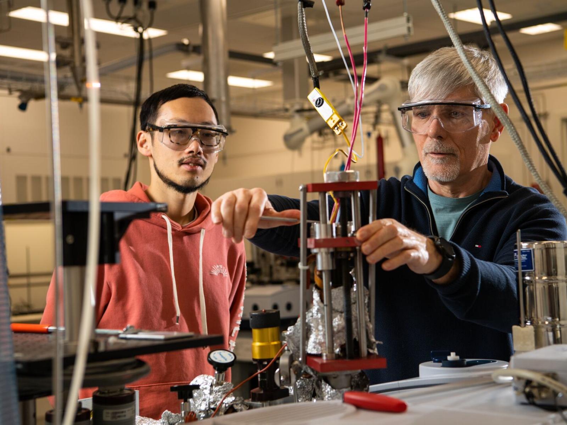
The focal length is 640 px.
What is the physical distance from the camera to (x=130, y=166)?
4.19 m

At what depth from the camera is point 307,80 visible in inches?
215

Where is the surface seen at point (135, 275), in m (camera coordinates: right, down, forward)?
(-0.41, 0.17, 1.77)

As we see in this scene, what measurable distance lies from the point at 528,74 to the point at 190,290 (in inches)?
199

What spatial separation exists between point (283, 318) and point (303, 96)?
2564mm

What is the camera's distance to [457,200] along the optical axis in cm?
158

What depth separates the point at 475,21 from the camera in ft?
19.7

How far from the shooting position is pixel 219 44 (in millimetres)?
3773

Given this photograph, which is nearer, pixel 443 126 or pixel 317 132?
pixel 443 126

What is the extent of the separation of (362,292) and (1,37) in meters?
5.95

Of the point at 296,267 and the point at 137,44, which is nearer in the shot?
the point at 296,267

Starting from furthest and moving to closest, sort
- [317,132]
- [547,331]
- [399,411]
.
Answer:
[317,132] → [547,331] → [399,411]

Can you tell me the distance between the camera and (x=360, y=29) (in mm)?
3969

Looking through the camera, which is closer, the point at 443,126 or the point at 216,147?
the point at 443,126

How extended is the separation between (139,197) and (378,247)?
3.95 ft

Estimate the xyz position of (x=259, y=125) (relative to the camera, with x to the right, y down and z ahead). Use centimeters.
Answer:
(-36, -131, 963)

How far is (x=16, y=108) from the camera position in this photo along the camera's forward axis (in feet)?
22.8

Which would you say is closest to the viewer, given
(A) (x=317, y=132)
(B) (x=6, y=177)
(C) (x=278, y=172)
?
(B) (x=6, y=177)

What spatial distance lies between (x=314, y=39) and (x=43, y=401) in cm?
255

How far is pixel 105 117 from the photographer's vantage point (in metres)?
7.73

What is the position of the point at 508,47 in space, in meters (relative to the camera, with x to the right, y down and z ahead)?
(0.36, -0.26, 1.01)

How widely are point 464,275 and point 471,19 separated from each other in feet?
17.7

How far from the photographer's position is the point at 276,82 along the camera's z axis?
8.53 meters
